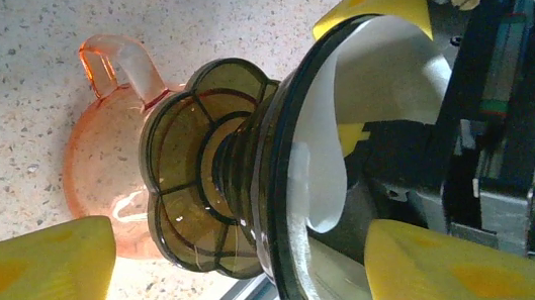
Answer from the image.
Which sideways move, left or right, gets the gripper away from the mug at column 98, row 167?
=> Right
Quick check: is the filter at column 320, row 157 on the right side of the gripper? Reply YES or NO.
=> YES
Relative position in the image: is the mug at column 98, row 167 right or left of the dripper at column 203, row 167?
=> Left
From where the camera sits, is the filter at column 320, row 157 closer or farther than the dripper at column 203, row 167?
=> Closer
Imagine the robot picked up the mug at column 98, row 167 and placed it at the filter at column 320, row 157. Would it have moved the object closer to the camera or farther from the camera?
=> Closer
